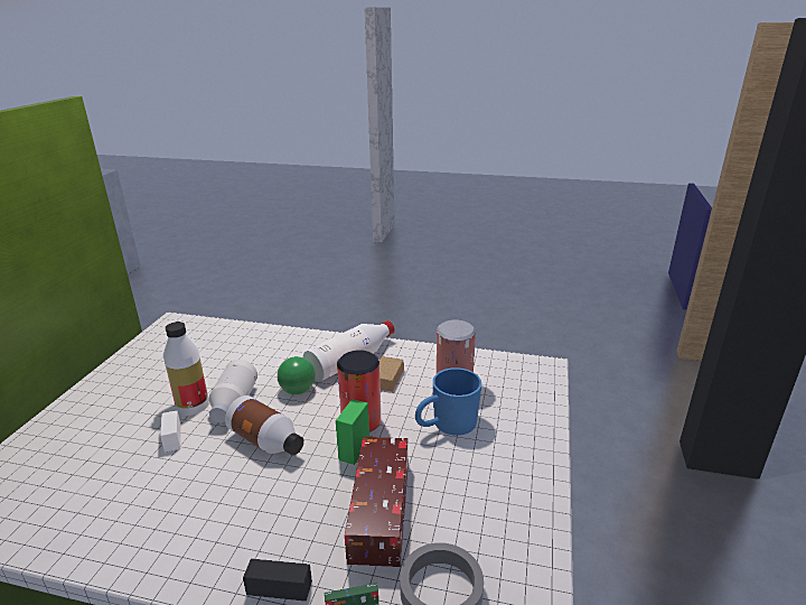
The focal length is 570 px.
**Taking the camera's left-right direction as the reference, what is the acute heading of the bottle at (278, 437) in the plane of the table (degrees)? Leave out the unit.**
37

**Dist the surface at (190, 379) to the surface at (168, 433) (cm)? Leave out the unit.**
9.7

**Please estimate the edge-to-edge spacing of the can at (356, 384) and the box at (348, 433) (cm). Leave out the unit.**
0.7

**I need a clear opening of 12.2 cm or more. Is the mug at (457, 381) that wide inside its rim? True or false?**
false

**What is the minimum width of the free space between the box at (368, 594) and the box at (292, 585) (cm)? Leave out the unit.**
2.3

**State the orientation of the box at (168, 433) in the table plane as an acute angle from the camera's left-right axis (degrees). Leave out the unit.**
72

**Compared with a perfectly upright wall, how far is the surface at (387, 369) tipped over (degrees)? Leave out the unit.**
90

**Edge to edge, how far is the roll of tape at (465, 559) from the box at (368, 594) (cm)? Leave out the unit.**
2.6

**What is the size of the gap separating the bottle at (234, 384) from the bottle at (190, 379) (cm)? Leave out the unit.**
1.5

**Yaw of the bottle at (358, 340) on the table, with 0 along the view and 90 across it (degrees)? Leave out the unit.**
45

